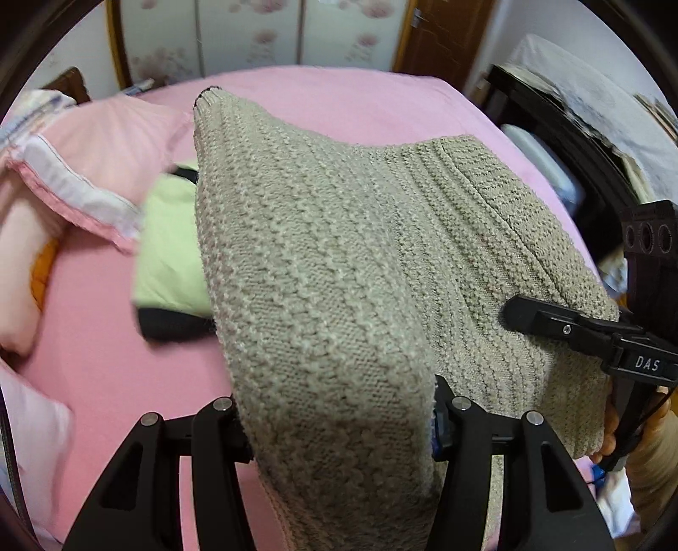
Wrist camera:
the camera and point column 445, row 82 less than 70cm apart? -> Nope.
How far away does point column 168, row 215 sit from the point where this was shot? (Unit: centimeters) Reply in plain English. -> Looks like 37.5cm.
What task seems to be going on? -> A knitted garment is being held up by grippers over a bed, likely to be folded.
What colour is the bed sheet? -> Pink
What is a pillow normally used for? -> It is used to support the head while resting or sleeping.
